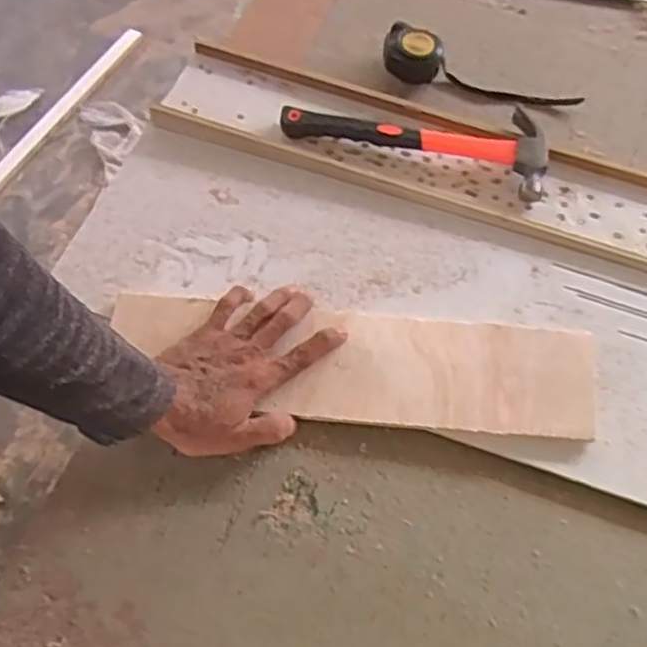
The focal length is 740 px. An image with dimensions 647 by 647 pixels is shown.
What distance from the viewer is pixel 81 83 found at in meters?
1.850

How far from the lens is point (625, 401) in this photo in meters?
0.606

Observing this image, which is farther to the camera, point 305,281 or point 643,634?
point 305,281

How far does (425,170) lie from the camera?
2.406ft

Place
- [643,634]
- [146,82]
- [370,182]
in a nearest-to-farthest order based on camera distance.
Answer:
[643,634]
[370,182]
[146,82]

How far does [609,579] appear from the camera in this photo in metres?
0.549

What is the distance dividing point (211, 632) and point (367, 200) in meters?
0.411

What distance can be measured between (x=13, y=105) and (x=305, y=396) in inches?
61.54

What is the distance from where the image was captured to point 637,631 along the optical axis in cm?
52.9

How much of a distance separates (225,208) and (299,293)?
0.131 meters

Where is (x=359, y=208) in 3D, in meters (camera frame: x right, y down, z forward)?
(0.035, -0.110, 0.713)

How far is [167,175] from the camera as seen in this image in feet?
2.432

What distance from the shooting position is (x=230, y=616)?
537 mm

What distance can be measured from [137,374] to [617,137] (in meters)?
0.556

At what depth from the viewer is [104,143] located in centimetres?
179.0

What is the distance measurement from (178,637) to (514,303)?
15.47 inches

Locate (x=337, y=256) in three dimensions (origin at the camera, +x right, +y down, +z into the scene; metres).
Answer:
(0.013, -0.062, 0.690)

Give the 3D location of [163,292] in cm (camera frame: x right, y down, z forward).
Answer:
(-14.4, -2.7, 66.9)

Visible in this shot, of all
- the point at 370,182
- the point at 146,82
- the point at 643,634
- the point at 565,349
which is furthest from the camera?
the point at 146,82

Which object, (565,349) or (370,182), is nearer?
(565,349)

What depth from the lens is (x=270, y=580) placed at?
55.1 cm

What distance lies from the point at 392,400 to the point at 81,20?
171.5 centimetres

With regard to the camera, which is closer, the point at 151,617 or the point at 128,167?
the point at 151,617
